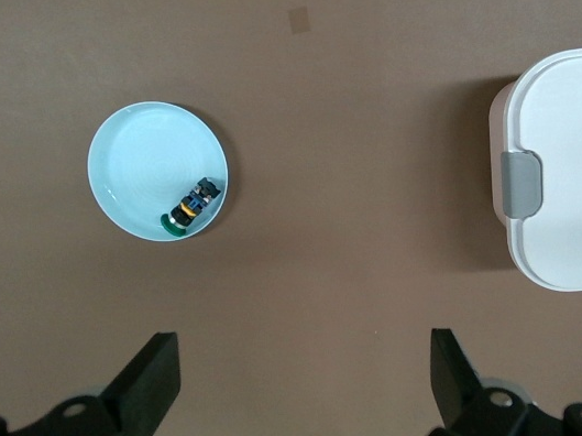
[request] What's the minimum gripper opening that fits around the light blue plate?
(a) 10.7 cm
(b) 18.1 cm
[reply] (b) 18.1 cm
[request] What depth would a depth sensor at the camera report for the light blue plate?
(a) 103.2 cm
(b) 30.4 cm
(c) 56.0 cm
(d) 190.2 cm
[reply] (c) 56.0 cm
